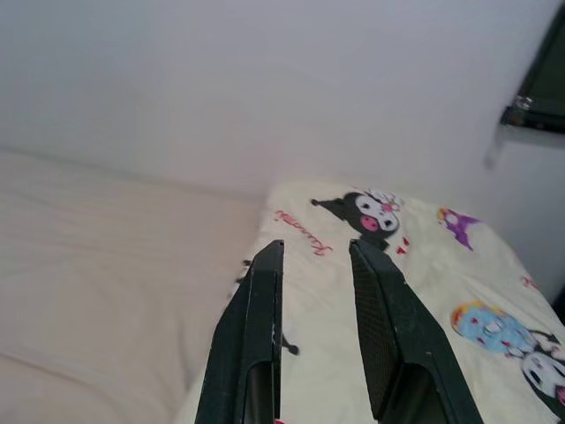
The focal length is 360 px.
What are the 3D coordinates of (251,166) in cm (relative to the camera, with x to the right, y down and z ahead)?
(-8.3, -10.8, 93.4)

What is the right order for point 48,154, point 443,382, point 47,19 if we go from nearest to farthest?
point 443,382
point 47,19
point 48,154

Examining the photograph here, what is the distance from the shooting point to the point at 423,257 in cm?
77.7

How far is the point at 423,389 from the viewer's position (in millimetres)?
68

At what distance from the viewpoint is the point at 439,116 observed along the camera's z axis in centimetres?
86.1

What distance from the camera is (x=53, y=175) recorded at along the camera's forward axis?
89.0 cm

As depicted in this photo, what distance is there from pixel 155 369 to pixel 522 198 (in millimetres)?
953

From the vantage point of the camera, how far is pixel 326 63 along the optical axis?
828 millimetres

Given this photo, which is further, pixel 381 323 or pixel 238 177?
pixel 238 177

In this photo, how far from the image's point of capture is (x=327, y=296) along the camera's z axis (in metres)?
0.63

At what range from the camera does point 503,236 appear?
3.229 feet

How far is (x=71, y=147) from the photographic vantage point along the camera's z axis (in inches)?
36.82

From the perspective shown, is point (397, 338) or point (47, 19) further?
point (47, 19)

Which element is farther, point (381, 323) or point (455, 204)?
point (455, 204)

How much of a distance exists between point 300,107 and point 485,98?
1.432 ft

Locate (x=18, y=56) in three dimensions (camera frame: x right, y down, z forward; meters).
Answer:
(-0.639, -0.364, 0.860)

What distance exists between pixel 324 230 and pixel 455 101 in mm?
446

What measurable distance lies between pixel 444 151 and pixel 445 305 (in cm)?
41.1

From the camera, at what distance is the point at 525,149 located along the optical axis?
0.89 meters

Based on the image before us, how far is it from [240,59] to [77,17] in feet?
1.28

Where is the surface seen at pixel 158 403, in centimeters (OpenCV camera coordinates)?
(-16.4, 25.7, 47.0)

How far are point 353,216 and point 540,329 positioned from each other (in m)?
0.41

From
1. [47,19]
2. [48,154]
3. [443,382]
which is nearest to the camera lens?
[443,382]
